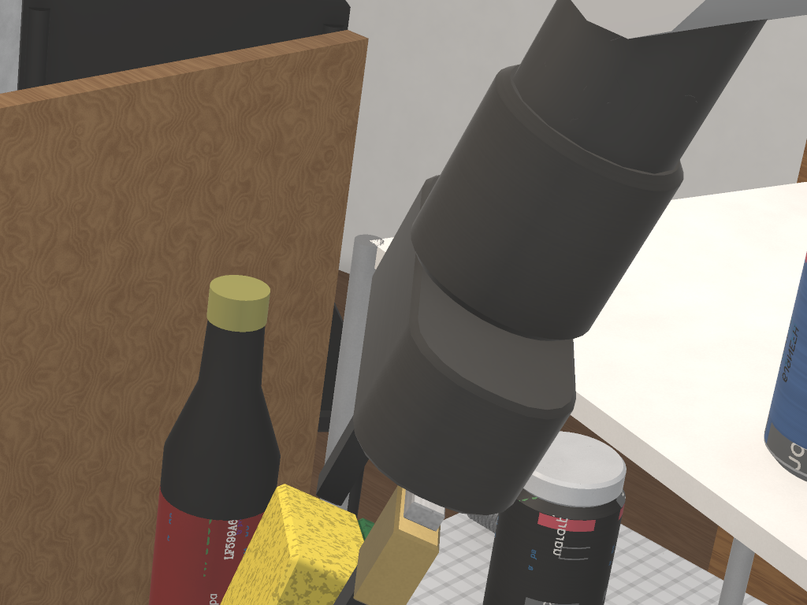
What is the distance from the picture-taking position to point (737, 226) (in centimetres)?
93.0

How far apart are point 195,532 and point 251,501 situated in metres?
0.033

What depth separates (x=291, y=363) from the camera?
1.445 metres

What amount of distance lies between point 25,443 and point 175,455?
0.287 meters

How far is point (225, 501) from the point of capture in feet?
3.325

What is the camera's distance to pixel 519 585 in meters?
1.136

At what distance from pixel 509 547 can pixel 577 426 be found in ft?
7.761

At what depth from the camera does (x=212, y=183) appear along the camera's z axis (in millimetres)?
1311

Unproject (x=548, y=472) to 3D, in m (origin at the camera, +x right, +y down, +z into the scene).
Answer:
(0.080, 0.094, 1.114)

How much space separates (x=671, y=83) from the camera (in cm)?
52.0

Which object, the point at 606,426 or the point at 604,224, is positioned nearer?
the point at 604,224

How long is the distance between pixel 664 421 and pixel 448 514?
2436 mm

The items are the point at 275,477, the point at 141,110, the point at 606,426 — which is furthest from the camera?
the point at 141,110

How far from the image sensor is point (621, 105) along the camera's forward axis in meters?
0.523

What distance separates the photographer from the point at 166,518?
1.031 metres

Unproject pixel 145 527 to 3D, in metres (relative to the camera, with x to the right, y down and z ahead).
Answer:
(-0.178, 0.155, 1.393)

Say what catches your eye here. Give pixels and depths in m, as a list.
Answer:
- jar (560, 528): 1.114 m

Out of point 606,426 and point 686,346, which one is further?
point 686,346
